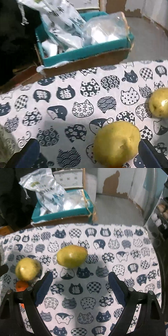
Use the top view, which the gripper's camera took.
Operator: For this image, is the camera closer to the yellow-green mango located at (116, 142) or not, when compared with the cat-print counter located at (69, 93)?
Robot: Yes
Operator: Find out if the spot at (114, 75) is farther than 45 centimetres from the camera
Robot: No
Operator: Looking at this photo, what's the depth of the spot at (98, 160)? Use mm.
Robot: Its depth is about 152 millimetres.
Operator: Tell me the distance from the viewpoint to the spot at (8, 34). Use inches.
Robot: The camera is 16.1 inches from the spot at (8, 34).
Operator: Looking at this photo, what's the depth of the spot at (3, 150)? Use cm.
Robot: 18.7 centimetres from the camera.
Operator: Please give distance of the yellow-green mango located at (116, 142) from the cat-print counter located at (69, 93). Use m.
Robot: roughly 0.142 metres
